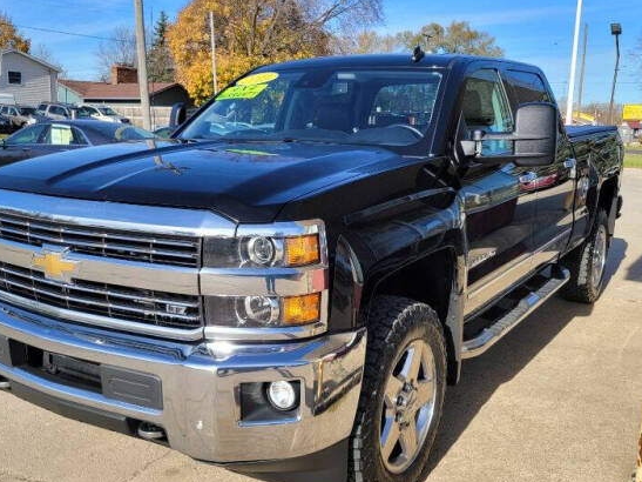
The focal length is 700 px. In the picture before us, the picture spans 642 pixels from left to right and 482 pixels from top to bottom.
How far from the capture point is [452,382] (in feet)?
11.4

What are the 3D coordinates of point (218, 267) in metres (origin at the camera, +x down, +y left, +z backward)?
(0.09, 0.35, -2.38)

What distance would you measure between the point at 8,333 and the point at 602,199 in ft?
17.9

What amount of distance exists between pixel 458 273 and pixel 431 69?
1.22m

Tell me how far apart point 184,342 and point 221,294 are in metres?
0.25

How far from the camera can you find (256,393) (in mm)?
2374

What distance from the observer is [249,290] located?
237 centimetres

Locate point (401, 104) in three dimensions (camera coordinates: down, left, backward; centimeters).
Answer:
(-73, -43, -373)

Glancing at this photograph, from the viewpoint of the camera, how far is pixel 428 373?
10.4 feet

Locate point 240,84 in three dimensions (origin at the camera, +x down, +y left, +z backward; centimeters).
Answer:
(-102, 53, -453)

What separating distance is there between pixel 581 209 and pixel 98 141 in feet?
25.2

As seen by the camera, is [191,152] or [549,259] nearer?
[191,152]

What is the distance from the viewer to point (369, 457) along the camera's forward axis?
2708 millimetres

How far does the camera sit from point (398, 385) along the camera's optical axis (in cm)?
291

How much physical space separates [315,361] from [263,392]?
0.71 feet

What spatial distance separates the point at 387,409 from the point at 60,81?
66.2m

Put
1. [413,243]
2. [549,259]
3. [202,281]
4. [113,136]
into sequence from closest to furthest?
[202,281] → [413,243] → [549,259] → [113,136]

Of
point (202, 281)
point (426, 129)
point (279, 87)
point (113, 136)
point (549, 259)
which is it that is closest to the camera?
point (202, 281)

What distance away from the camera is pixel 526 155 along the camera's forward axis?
333cm

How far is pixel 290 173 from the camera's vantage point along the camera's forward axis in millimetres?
2734

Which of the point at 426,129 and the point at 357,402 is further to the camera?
the point at 426,129

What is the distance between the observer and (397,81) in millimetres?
3856
